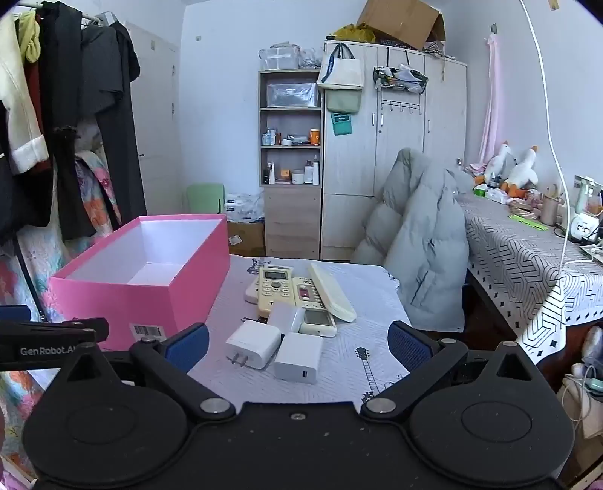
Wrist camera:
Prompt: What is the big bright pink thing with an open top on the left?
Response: An open box

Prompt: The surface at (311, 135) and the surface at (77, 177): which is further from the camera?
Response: The surface at (311, 135).

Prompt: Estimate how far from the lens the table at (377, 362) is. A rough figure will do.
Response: 1 foot.

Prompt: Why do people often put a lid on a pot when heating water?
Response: A lid traps heat and steam, so the water boils faster and uses less energy.

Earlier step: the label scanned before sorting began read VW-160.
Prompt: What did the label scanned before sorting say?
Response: The label scanned before sorting read VW-160.

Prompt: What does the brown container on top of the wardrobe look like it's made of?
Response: Cardboard

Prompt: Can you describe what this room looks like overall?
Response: It's a lived-in room with white walls, a pale wardrobe and a shelving unit at the back, and clothes hanging on the left. In front, a cloth-covered surface holds an open box, chargers and several handheld devices with buttons. A second covered table on the right has plush toys and assorted small items, and black gripper parts show at the bottom.

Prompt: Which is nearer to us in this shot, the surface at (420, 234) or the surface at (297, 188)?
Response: The surface at (420, 234).

